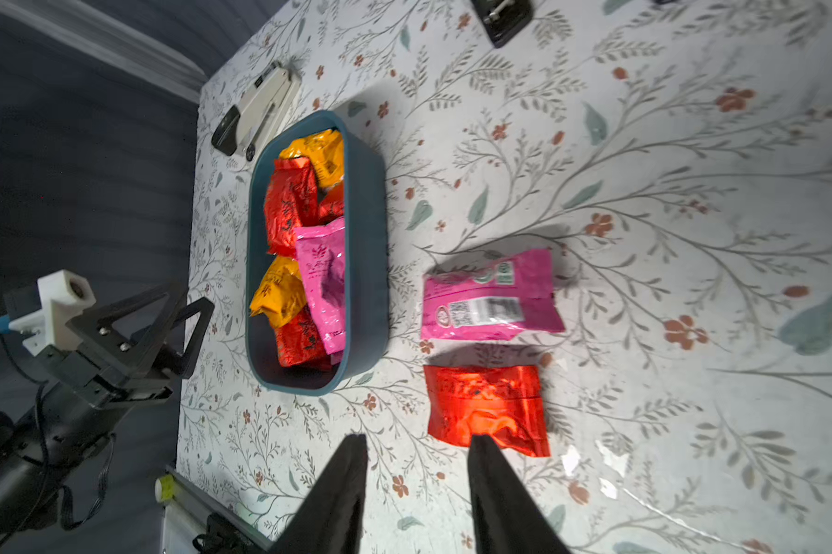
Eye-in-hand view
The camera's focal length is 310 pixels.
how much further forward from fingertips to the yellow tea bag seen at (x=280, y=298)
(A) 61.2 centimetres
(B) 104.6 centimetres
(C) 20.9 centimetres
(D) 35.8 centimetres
(C)
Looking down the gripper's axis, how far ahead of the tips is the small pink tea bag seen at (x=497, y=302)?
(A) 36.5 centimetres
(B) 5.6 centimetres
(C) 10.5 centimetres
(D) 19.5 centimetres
(C)
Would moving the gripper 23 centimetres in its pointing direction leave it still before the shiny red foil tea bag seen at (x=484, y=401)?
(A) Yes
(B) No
(B)
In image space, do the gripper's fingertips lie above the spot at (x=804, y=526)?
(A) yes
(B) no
(A)
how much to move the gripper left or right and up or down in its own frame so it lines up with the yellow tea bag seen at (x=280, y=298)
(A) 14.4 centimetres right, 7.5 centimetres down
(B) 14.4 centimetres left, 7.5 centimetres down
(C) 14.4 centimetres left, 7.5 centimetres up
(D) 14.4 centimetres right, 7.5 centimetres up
(B)
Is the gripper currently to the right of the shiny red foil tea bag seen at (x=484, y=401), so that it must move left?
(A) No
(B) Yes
(A)
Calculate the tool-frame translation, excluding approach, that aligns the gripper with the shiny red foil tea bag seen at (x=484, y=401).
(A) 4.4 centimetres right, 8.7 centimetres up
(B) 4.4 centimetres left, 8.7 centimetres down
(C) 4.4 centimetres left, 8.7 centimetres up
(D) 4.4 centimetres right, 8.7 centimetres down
(D)
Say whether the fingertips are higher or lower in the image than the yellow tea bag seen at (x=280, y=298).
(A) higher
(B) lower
(B)
